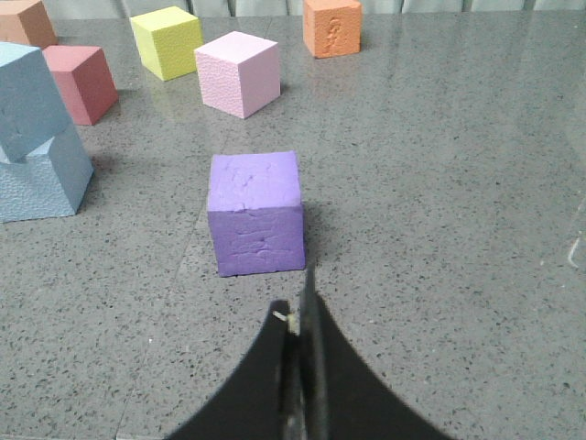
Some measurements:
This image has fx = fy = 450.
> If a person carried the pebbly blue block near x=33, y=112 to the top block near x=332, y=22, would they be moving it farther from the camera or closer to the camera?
Farther
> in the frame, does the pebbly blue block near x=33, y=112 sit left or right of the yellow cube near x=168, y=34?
Left
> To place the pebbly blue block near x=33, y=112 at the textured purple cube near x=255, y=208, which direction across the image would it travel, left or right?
Right
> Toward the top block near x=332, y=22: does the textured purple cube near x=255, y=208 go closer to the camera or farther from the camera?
Farther
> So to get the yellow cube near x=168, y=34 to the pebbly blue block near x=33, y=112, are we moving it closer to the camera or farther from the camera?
Closer
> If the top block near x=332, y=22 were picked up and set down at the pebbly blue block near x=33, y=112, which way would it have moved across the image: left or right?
Left
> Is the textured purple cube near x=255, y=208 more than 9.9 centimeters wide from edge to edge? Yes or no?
No
